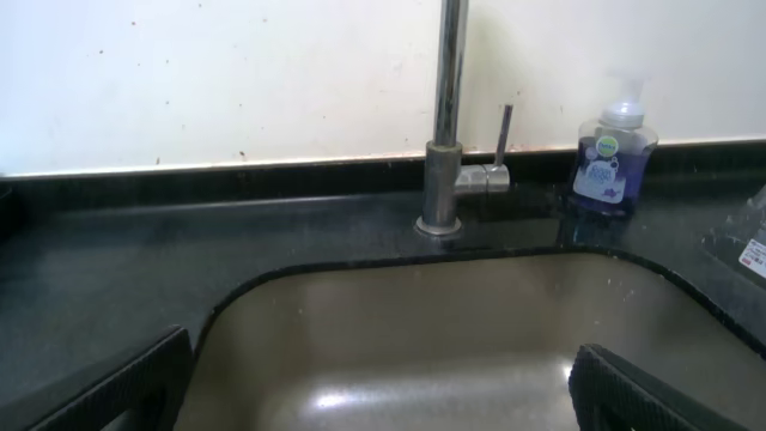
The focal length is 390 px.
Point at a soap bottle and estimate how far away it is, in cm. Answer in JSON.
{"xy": [618, 143], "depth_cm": 44.5}
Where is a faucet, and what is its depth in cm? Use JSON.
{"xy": [453, 180], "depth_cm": 41.2}
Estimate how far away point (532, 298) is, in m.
0.438
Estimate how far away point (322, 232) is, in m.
0.443
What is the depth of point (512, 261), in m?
0.416
